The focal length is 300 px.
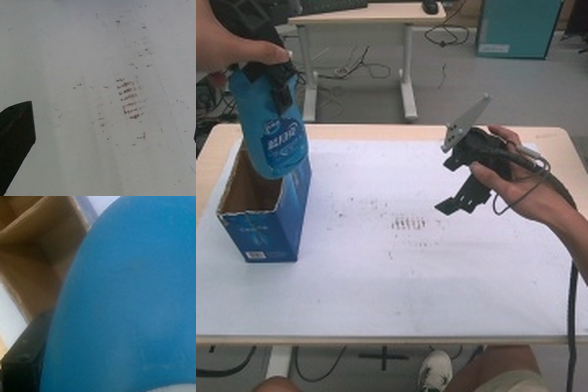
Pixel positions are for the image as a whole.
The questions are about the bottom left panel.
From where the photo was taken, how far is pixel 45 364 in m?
0.077

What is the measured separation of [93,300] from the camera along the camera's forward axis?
0.237 ft

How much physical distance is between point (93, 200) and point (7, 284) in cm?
19.8

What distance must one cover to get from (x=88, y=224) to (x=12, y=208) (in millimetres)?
202

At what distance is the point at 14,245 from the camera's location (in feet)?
1.197

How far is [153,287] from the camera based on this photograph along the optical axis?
0.224 ft

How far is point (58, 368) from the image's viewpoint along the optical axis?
0.238 ft

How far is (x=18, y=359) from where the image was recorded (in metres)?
0.078

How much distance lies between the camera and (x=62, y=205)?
0.343m

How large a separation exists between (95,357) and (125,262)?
2.3 centimetres

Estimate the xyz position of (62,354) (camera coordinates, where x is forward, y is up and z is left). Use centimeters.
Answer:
(7.3, -1.5, 0.8)

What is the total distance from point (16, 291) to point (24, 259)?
74mm

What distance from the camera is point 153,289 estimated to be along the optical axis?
0.068 meters

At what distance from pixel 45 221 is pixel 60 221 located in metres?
0.063

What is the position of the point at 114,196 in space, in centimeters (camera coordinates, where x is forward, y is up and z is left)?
(43.1, 13.6, -2.3)

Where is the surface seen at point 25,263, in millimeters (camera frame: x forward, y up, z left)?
(367, 35, 84)

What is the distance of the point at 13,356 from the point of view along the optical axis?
3.10 inches
